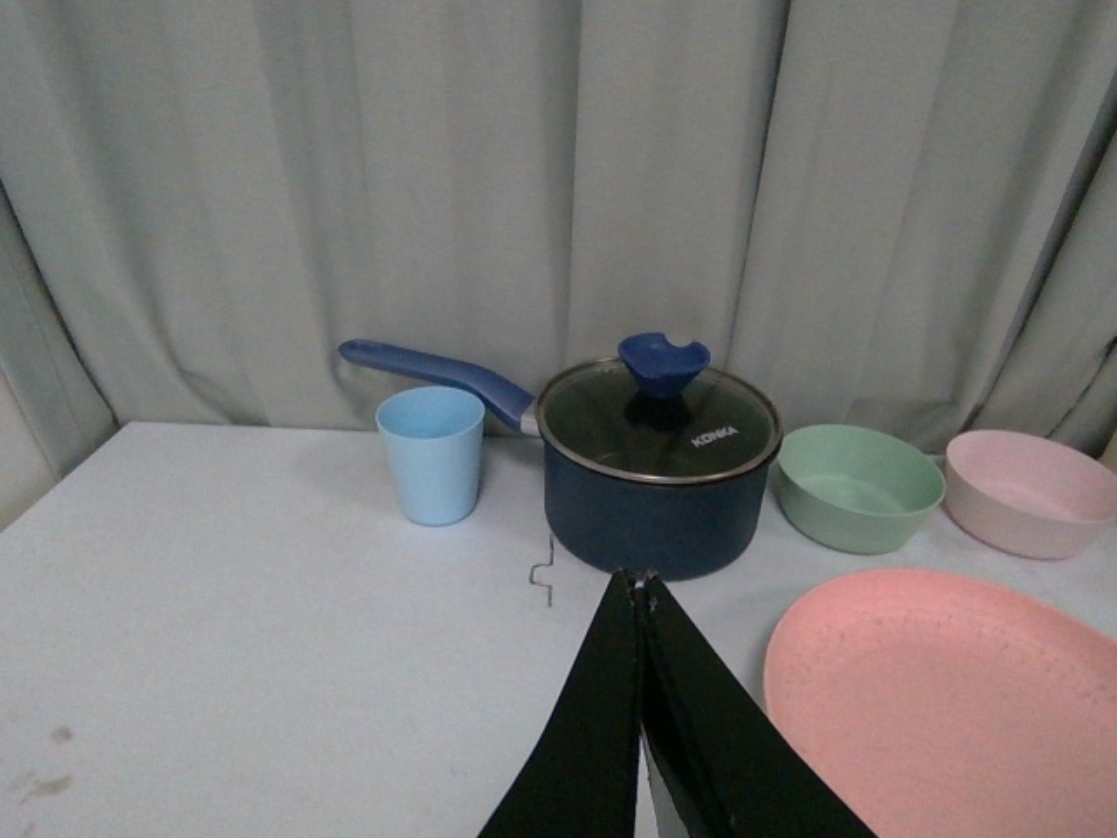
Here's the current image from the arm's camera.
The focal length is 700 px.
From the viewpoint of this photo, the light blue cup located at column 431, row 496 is 20in away.
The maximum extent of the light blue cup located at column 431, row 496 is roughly 4in.
